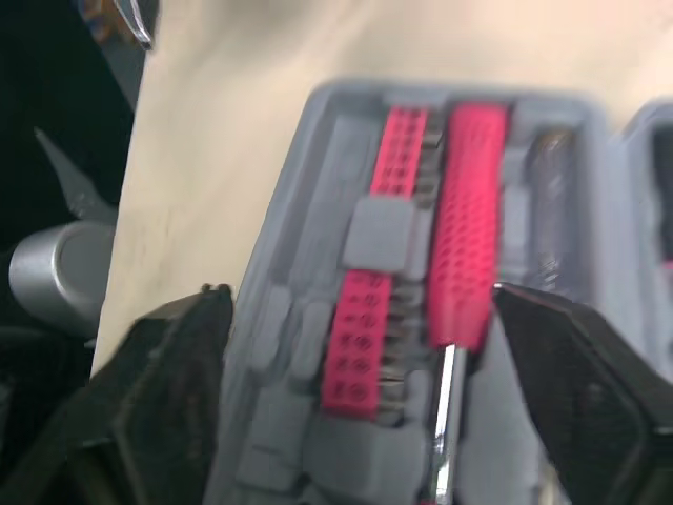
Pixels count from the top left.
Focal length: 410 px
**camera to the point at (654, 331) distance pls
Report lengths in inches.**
4.5in, roughly.

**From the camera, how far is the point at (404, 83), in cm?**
Maybe 16.5cm.

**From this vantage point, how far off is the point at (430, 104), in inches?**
It's about 6.2in away.

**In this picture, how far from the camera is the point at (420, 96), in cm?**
16.1cm.

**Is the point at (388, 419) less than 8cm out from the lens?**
No.

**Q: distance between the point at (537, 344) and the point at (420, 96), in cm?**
Around 11.4cm, point to point.

